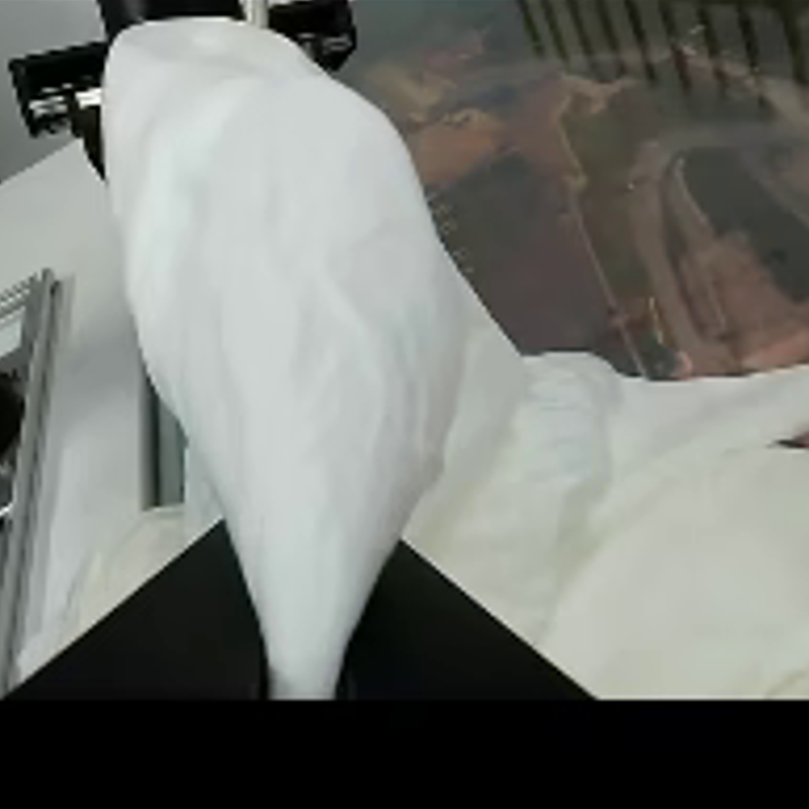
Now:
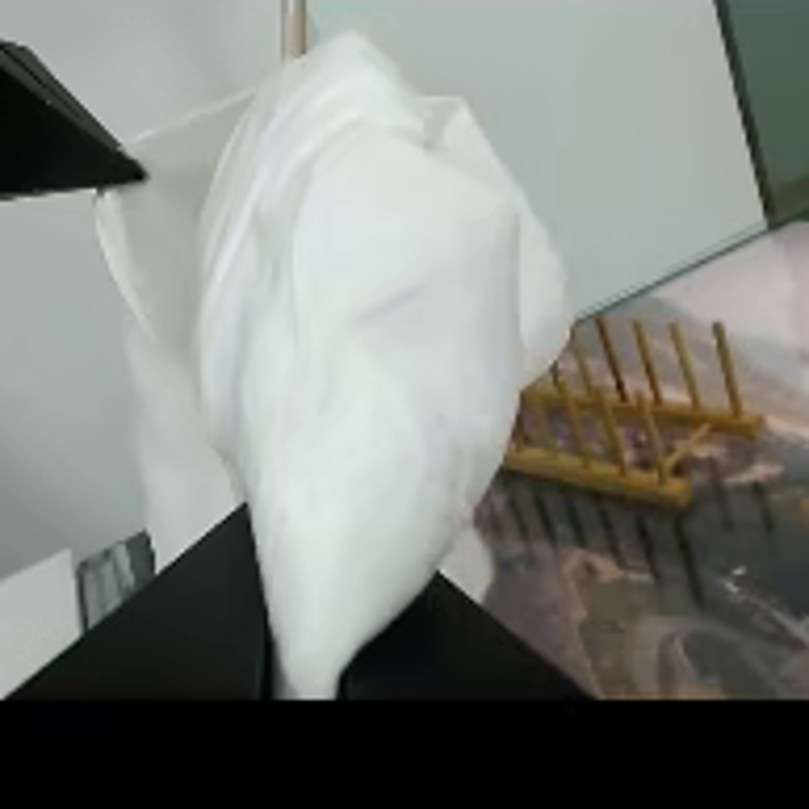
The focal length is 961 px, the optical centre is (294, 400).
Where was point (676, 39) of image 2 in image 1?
out of view
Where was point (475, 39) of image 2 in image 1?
out of view
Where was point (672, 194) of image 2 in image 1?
out of view
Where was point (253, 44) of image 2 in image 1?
out of view
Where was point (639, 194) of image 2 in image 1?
out of view
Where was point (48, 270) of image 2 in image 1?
out of view
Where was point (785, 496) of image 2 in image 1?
out of view
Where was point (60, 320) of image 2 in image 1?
out of view
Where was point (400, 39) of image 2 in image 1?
out of view
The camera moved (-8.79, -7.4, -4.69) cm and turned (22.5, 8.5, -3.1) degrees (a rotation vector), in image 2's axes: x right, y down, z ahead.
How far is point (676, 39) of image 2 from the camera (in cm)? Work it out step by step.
In image 1: out of view, so can't triangulate
Depth by eye ~ 117.2 cm
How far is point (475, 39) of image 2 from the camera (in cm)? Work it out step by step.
In image 1: out of view, so can't triangulate
Depth by eye ~ 109.7 cm
